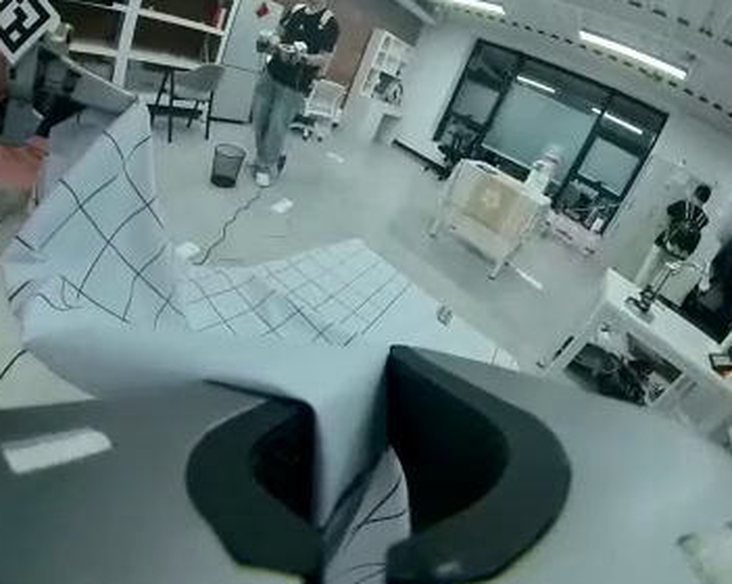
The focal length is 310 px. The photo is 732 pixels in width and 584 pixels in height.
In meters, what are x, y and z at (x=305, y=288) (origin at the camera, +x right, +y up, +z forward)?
(-0.143, 0.005, 0.757)

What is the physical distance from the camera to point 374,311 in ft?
2.577

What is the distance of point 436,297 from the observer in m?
2.158

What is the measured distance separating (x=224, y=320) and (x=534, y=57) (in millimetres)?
5491

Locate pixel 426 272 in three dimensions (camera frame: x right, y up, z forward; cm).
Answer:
(45.2, 13.9, 236.5)

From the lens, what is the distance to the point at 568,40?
3.048m

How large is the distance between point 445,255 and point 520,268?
94.0cm

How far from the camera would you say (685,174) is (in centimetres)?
264.8

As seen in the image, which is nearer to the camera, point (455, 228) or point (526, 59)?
point (455, 228)

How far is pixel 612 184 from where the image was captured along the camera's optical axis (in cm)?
367.2

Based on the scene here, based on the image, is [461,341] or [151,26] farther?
[151,26]

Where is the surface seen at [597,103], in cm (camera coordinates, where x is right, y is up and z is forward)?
(346.5, 257.2, 335.8)

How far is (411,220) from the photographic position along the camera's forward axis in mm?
3017

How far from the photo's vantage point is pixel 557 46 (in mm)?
3272

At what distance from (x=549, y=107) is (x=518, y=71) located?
82.3 cm

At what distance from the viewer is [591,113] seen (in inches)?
136.97

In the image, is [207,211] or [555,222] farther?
[555,222]

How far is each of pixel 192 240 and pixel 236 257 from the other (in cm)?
26.2

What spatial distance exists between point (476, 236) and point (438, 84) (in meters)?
3.376

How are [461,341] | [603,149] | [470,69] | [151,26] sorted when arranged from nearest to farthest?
[461,341]
[151,26]
[603,149]
[470,69]

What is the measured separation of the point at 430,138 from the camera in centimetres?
507.5

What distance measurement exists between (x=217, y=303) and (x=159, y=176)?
75.06 inches

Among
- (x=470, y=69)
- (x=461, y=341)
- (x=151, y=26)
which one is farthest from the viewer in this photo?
(x=470, y=69)
